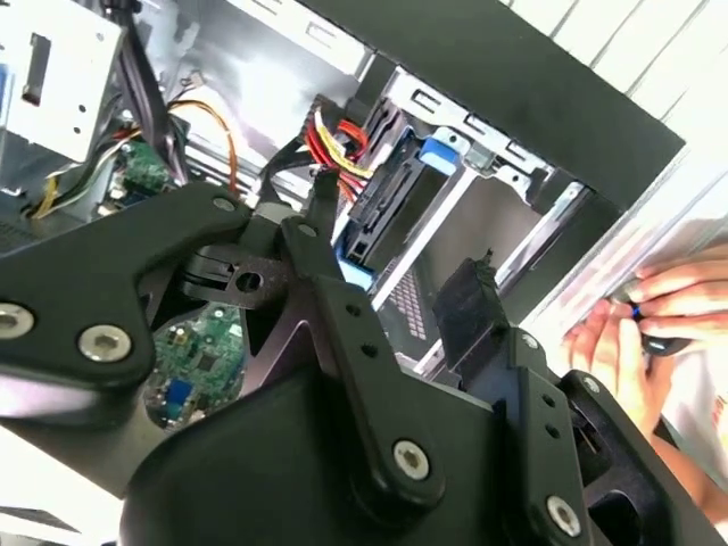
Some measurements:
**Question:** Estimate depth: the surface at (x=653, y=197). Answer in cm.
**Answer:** 38.8cm.

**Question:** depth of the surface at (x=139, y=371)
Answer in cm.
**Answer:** 6.1cm.

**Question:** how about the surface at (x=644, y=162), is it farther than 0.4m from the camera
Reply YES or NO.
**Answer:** NO.

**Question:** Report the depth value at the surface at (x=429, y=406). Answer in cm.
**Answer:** 8.4cm.

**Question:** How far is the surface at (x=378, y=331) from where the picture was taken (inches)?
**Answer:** 3.3in.

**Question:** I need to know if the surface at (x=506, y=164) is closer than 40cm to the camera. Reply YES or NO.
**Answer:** YES.

